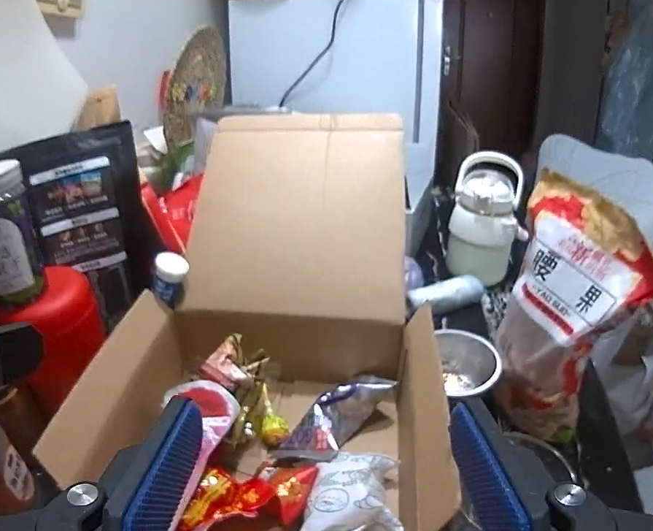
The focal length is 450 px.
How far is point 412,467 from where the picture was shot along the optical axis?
0.290m

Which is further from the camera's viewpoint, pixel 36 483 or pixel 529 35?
pixel 529 35

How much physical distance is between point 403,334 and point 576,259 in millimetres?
177

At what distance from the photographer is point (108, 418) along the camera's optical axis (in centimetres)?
30.7

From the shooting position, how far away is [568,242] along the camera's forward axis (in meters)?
0.360

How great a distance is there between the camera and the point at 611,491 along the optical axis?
1.061 feet

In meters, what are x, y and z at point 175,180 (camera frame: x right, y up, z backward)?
(-0.231, 0.132, -0.655)

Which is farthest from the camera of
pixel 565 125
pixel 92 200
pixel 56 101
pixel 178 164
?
pixel 565 125

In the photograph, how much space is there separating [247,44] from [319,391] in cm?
87.7

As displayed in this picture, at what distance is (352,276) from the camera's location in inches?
17.45

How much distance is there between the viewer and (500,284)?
25.82 inches

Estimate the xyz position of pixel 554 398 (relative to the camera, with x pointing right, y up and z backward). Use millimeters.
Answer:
(208, -120, -360)

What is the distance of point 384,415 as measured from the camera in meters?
0.430

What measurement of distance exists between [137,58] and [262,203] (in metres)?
0.537

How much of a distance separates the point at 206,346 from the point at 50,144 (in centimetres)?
27.0

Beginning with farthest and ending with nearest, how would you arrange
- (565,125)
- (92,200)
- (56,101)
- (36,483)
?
(565,125) > (56,101) > (92,200) > (36,483)

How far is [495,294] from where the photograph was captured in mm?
633

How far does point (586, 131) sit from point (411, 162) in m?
2.646

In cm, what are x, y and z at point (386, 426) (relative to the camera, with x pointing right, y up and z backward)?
(5.8, -15.6, -41.6)

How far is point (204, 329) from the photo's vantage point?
1.466 ft

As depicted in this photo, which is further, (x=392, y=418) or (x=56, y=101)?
(x=56, y=101)

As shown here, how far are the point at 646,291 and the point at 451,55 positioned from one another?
12.159 feet

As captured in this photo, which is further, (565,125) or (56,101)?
(565,125)
